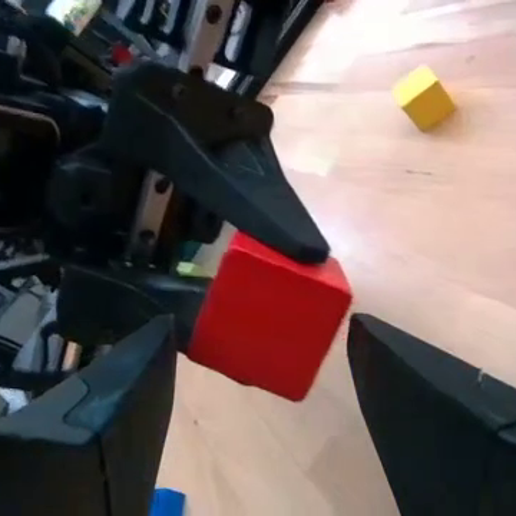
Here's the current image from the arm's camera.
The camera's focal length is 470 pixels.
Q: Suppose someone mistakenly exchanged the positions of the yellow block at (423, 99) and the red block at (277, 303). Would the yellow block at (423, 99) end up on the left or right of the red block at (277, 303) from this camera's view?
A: left
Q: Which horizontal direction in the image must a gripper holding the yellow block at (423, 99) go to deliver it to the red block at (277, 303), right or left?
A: left
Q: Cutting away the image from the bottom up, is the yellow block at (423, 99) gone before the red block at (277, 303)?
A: no
